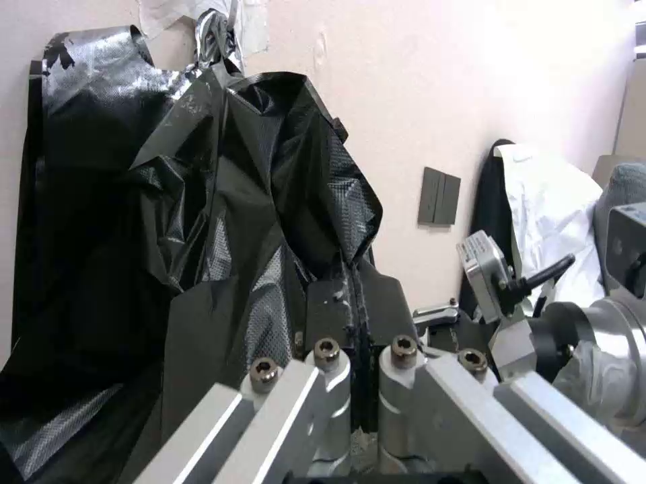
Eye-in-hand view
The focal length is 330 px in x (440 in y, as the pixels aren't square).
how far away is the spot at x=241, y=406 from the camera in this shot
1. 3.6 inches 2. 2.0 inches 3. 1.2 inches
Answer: 1
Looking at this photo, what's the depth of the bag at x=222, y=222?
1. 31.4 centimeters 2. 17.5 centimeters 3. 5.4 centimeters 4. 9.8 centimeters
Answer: 2
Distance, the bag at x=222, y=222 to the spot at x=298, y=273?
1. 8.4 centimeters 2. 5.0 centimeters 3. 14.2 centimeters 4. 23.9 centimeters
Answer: 2
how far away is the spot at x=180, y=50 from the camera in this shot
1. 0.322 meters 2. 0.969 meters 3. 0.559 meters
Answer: 1
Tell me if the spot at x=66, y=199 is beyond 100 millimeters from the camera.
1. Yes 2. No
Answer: 1
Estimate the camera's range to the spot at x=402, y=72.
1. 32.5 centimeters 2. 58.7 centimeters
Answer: 2
